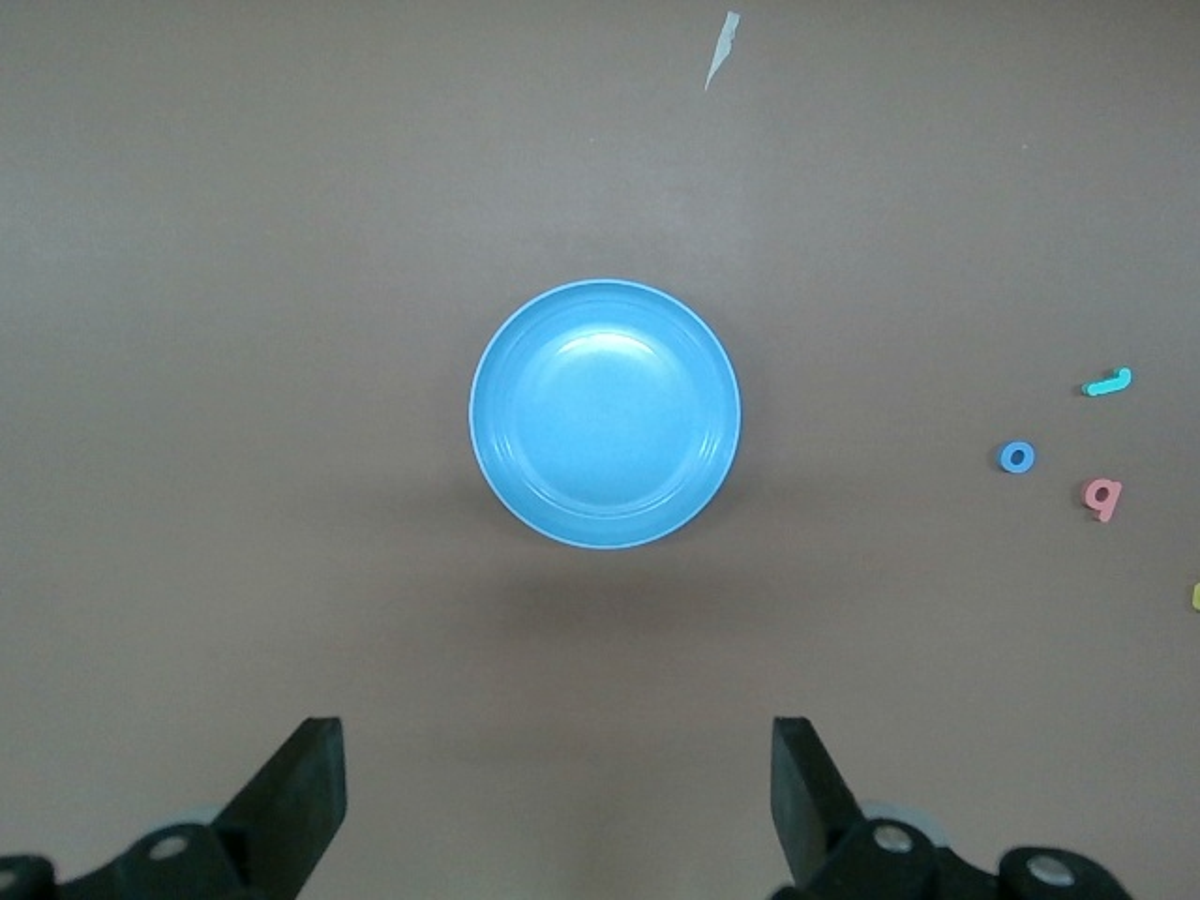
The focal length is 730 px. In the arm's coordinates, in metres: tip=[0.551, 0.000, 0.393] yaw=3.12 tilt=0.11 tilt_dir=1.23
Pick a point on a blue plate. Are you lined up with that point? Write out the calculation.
Blue plate: pixel (606, 407)
Going straight down, the gripper lands at: (610, 439)
Gap right in the image: about -0.003 m
Gap up in the image: about 0.024 m
Image right, in the arm's axes = (cos(yaw), sin(yaw)) = (cos(3.12), sin(3.12)) = (-1.000, 0.022)
Image up, in the arm's axes = (-sin(yaw), cos(yaw)) = (-0.022, -1.000)
Move = gap right * image right + gap up * image up = -0.003 * (-1.000, 0.022) + 0.024 * (-0.022, -1.000) = (0.002, -0.024) m
New position = tip + move = (0.551, 0.000) + (0.002, -0.024) = (0.553, -0.024) m
Length of the move = sqrt(0.002^2 + (-0.024)^2) = 0.024 m
Lined up (within 0.02 m)? 0.024 >= 0.02, so no
